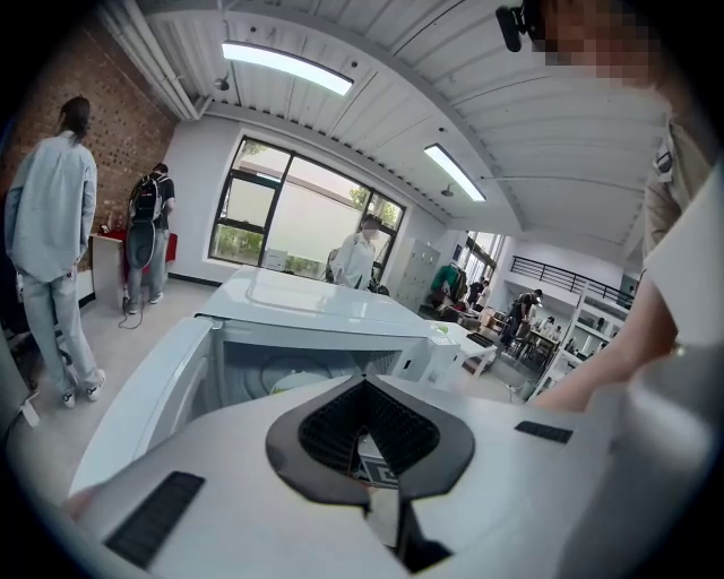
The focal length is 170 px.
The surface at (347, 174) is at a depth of 2.96 m.
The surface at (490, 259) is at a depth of 5.17 m.
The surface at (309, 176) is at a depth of 2.74 m.
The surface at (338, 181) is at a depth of 2.98 m.
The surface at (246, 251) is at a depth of 2.72 m.
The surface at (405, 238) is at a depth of 3.77 m.
